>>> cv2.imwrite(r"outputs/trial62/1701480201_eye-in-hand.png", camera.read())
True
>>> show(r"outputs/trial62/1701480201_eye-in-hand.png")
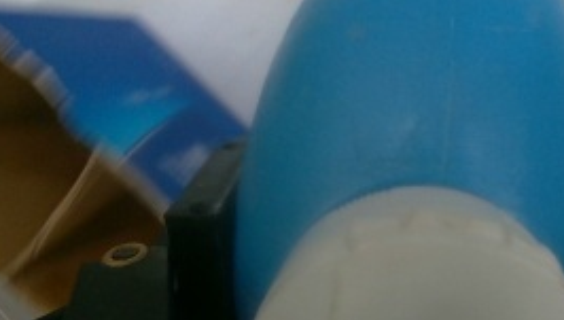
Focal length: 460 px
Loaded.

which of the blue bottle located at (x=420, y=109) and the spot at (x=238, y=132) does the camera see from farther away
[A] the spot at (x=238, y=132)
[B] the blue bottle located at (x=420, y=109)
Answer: A
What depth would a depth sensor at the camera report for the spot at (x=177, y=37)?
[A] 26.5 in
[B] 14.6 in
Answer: B
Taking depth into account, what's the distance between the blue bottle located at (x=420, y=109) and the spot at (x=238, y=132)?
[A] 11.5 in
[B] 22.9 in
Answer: A
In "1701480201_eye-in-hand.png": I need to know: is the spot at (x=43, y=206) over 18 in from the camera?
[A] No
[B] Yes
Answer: A
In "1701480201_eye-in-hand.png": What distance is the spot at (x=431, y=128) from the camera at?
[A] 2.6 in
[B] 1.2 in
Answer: A
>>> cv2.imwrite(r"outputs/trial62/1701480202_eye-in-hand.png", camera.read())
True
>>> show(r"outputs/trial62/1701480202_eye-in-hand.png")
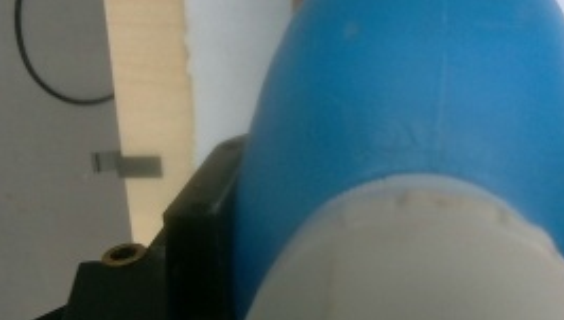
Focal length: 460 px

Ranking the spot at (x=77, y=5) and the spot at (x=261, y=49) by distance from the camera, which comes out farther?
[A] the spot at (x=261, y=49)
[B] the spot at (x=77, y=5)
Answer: B
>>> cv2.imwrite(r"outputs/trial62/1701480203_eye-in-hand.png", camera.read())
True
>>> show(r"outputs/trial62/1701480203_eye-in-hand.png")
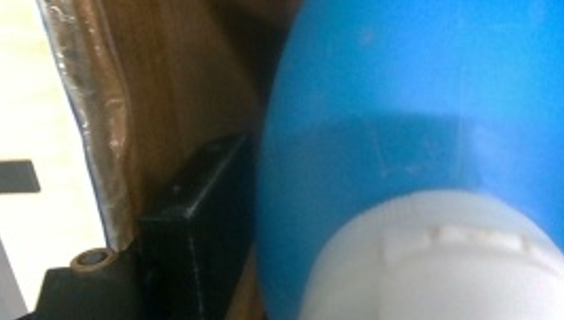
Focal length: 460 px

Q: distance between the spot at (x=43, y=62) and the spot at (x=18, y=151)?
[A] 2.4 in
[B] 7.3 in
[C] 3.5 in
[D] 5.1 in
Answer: A
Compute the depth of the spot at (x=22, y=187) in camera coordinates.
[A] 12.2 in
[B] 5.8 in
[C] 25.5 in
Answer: A
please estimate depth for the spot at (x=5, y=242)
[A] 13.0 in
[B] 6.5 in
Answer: A
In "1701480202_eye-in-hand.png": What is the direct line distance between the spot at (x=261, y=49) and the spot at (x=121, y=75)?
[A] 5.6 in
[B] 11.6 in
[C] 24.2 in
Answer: A
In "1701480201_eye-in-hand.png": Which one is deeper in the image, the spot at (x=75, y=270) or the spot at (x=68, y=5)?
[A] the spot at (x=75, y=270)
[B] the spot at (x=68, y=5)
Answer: B
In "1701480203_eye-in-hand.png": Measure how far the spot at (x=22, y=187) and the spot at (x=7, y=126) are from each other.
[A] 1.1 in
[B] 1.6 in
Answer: B
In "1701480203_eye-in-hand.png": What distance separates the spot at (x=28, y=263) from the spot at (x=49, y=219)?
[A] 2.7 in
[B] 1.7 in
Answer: B
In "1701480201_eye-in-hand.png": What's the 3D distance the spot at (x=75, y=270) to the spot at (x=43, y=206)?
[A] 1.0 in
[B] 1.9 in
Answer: B
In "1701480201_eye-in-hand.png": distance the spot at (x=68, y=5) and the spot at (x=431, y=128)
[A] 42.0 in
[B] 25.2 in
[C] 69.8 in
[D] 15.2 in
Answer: D
